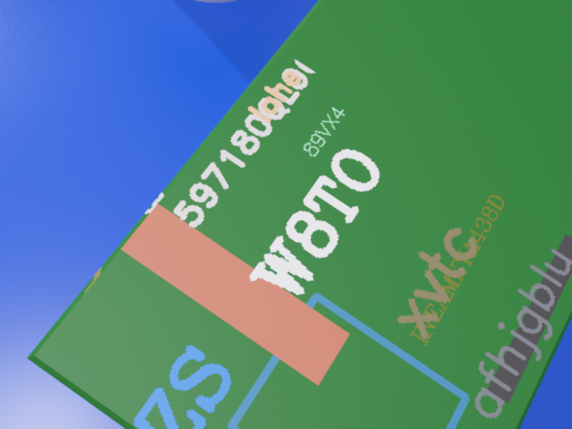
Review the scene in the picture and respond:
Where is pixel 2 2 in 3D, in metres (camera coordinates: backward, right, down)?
(-0.337, -0.149, -0.112)

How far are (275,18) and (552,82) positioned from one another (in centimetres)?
27.0

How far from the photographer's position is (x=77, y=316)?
0.272 ft

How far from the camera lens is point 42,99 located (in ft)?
1.05

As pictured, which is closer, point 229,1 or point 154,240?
point 154,240

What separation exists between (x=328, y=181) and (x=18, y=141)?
0.26 m

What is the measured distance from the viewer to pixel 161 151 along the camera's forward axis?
12.63 inches

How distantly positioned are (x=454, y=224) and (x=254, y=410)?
4.0 cm

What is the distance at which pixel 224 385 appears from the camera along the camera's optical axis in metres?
0.08

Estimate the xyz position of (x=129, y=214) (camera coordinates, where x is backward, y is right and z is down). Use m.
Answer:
(-0.308, -0.075, 0.000)

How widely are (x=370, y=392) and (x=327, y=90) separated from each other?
0.05 m

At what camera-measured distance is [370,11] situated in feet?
0.35

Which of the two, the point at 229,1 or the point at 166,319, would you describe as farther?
the point at 229,1

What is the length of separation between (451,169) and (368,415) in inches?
1.53

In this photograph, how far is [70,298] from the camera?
0.29m

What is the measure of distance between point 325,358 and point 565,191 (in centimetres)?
4.7

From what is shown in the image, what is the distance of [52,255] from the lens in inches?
11.65

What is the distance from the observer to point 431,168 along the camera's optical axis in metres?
0.10

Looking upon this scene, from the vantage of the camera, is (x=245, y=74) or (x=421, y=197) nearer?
(x=421, y=197)

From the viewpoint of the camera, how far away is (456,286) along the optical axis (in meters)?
0.09

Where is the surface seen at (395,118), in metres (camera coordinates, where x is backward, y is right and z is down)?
(-0.100, 0.017, -0.015)
